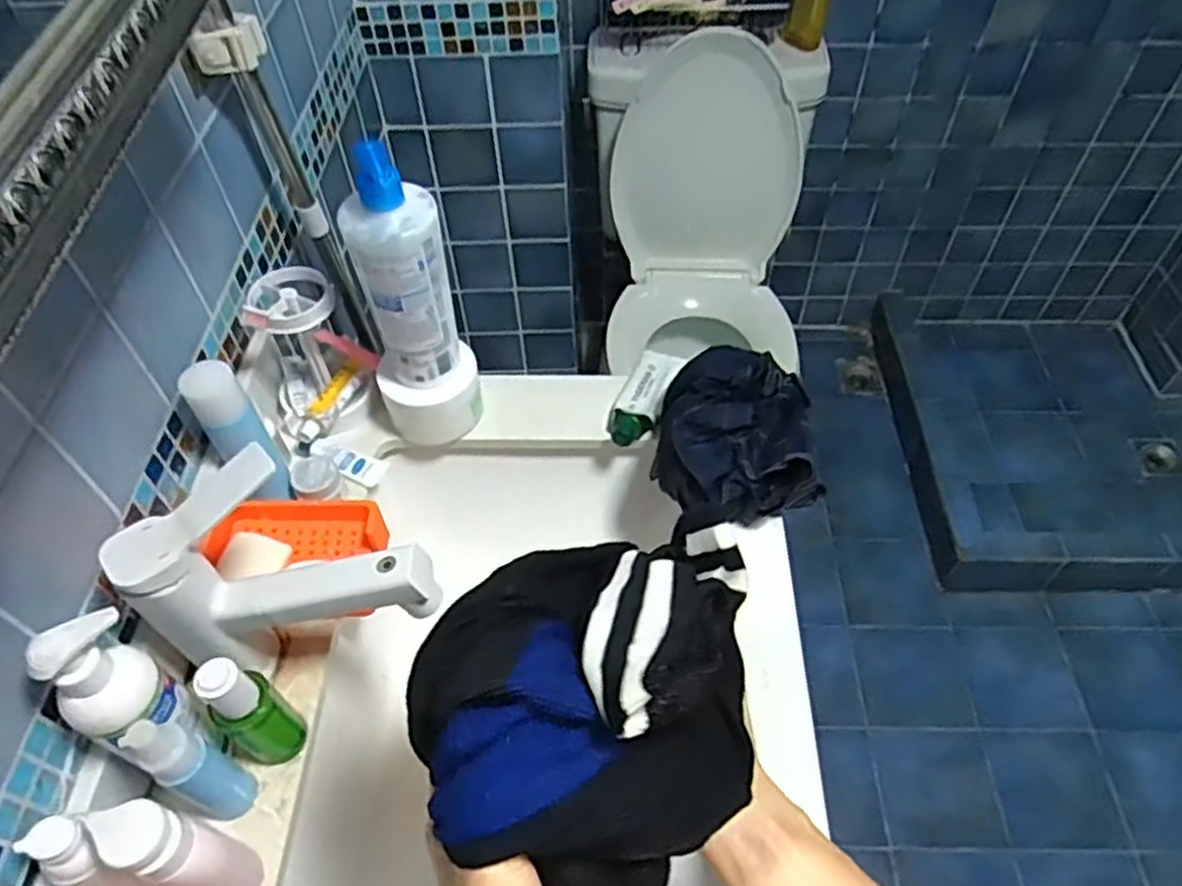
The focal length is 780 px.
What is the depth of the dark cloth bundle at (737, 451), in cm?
65.8
